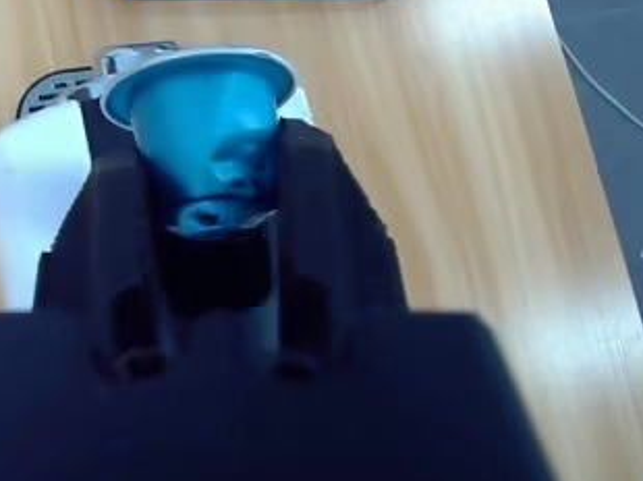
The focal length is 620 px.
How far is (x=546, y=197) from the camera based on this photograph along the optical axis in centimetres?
48.2

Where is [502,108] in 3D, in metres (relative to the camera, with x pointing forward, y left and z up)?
(0.474, -0.132, 0.098)

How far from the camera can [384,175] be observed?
16.83 inches

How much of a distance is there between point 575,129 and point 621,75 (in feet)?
4.24

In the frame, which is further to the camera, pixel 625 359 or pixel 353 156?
pixel 625 359

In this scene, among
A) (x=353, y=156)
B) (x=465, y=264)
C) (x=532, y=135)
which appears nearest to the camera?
(x=353, y=156)

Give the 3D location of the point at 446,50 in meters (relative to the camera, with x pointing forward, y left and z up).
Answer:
(0.458, -0.091, 0.139)

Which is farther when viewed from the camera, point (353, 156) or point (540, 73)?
point (540, 73)

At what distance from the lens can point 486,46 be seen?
47.4 centimetres

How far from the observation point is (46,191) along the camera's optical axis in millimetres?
143

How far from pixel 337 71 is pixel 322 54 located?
0.050 feet

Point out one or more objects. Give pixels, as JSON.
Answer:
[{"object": "blue coffee capsule", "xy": [202, 125]}]

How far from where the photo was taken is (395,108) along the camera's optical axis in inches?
17.15

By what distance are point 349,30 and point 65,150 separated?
0.32 metres

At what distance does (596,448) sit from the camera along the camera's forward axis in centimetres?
47.4

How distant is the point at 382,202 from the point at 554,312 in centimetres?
14.9

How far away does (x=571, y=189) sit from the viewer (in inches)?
19.38

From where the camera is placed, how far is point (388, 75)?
43.6 cm
